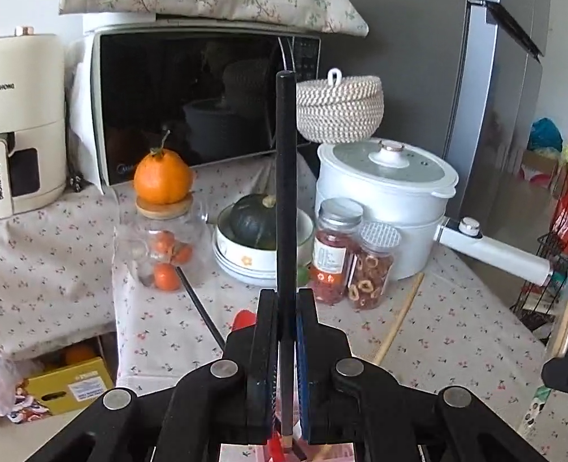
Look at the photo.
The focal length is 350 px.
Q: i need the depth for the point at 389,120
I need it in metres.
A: approx. 0.788m
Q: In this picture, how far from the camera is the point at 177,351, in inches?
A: approx. 15.8in
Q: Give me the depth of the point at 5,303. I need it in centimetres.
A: approx. 43.8cm
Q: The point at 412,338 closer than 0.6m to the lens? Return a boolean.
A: true
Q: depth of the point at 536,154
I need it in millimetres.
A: approx. 2147mm
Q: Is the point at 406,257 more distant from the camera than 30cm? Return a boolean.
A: true
